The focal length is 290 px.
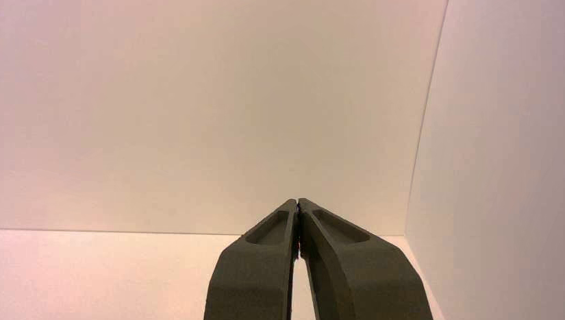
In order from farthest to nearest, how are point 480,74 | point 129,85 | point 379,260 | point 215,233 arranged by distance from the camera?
point 215,233, point 129,85, point 480,74, point 379,260

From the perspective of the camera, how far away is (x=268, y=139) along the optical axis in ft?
1.870

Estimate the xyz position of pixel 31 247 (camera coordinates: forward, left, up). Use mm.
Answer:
(648, 568, -198)

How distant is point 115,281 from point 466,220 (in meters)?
0.650

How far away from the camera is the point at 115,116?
0.559m

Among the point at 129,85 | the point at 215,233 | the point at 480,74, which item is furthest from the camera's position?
the point at 215,233

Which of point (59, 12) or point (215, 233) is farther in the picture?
point (215, 233)

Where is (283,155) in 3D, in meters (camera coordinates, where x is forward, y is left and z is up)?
(0.584, -0.003, 0.008)

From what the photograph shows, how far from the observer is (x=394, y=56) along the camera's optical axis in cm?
52.3

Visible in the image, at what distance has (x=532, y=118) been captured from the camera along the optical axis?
359 mm

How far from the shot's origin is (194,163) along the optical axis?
1.955 ft

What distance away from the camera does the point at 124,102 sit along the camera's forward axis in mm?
547

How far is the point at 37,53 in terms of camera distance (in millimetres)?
518

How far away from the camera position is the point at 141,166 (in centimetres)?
60.3

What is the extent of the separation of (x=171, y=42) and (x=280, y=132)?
9.82 inches

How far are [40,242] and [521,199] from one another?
92.9cm

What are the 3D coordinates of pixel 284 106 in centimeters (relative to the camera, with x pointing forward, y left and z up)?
(54.4, -0.4, 10.0)

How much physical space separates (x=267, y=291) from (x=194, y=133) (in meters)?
0.534

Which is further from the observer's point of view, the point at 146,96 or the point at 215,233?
the point at 215,233

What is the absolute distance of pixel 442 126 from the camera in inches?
20.88

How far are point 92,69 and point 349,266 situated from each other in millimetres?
610

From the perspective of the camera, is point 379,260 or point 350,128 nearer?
point 379,260

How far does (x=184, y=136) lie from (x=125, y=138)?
122 millimetres
